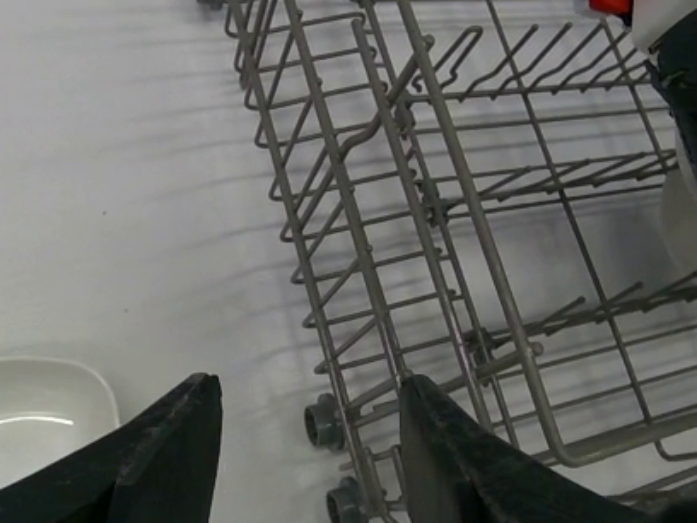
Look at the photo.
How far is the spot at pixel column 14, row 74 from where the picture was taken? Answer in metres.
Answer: That's 0.453 m.
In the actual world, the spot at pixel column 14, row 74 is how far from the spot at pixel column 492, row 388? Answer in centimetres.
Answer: About 38.7 cm.
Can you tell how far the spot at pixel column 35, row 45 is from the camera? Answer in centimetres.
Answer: Maybe 46.6 cm.
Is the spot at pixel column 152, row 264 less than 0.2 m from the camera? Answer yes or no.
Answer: no
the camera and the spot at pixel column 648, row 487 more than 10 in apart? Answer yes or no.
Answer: yes
